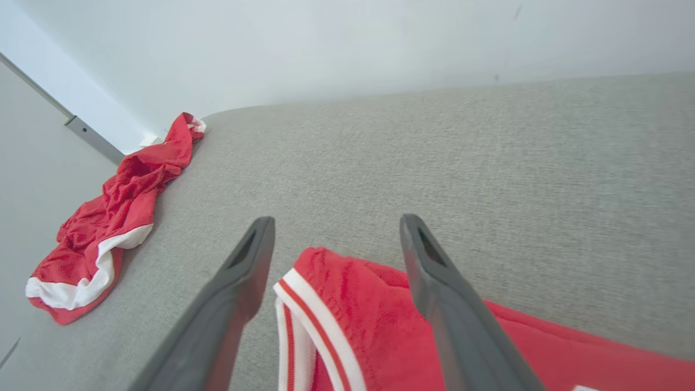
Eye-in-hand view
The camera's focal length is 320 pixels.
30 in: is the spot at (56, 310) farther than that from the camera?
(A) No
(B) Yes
A
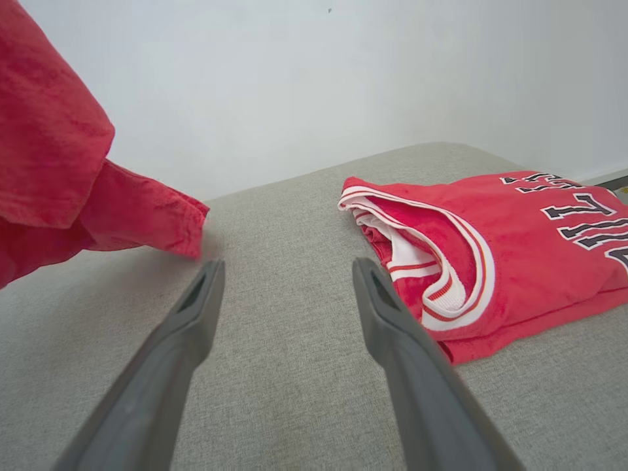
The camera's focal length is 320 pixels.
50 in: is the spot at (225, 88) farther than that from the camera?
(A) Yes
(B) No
B
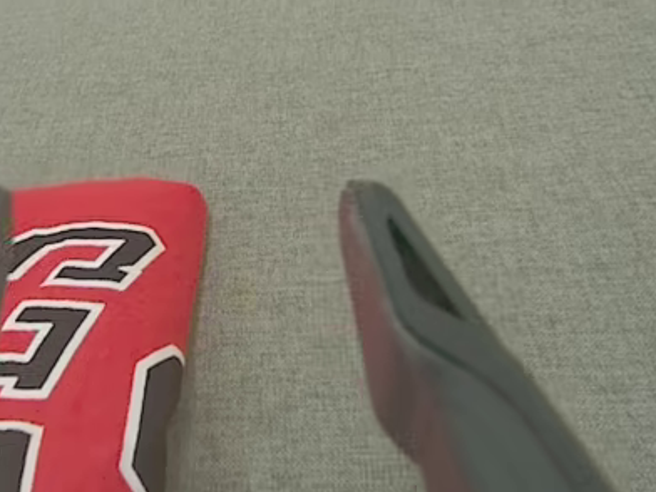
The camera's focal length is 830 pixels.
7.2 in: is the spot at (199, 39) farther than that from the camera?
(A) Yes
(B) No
A
